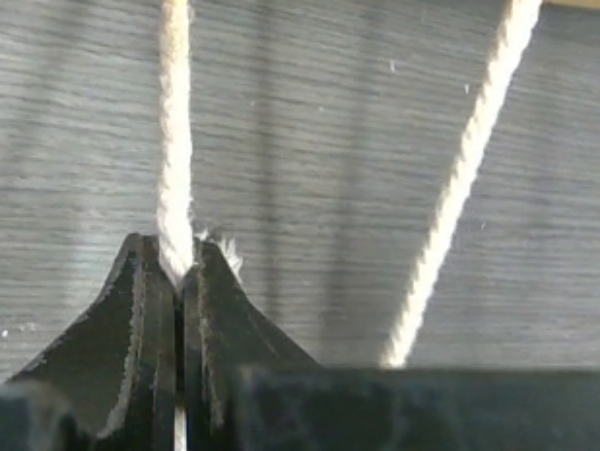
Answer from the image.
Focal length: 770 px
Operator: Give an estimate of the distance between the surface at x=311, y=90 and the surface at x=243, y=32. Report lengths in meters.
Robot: I get 0.030 meters.
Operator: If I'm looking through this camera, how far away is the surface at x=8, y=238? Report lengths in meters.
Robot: 0.193 meters or so.
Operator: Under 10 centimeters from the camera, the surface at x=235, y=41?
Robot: No.
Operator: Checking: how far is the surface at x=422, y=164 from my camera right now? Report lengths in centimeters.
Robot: 27.0 centimeters, roughly.
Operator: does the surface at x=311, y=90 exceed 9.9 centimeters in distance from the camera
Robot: Yes.
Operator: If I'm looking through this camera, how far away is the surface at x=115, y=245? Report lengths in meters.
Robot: The camera is 0.210 meters from the surface at x=115, y=245.
